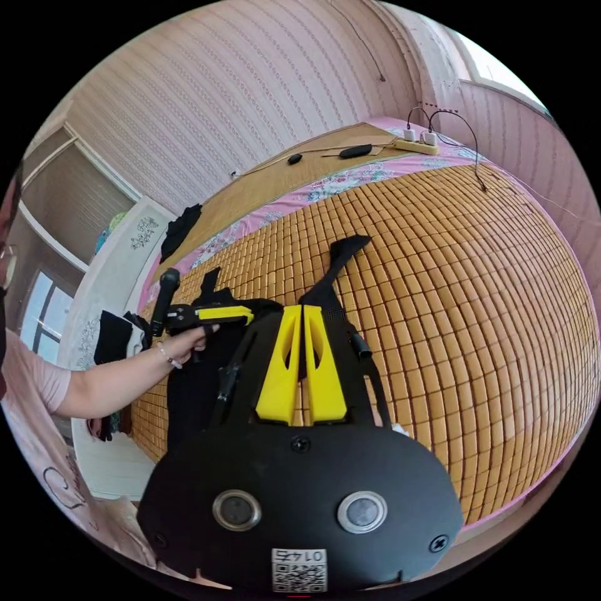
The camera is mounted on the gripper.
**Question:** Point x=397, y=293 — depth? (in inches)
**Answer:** About 12 in.

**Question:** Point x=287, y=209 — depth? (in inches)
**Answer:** About 23 in.

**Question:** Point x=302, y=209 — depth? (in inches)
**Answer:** About 22 in.

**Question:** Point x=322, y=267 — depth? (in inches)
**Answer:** About 16 in.

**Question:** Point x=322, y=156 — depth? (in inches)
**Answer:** About 29 in.

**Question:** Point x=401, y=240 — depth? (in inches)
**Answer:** About 13 in.

